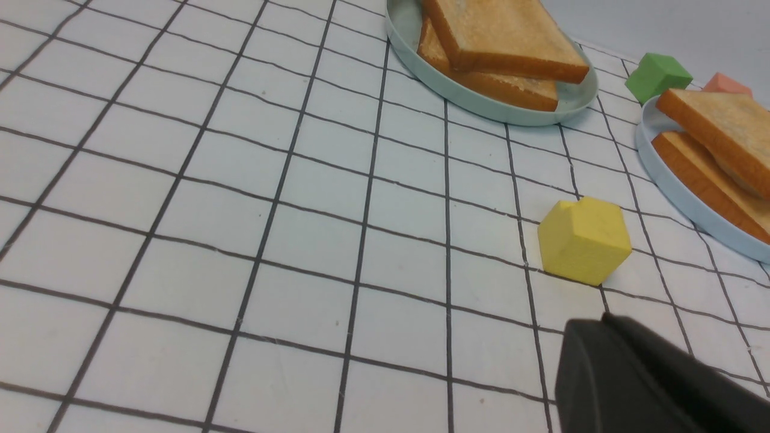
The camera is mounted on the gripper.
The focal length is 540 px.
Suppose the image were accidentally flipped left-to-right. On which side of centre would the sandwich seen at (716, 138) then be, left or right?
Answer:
left
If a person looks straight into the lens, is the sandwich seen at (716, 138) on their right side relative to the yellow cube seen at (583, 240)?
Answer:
no
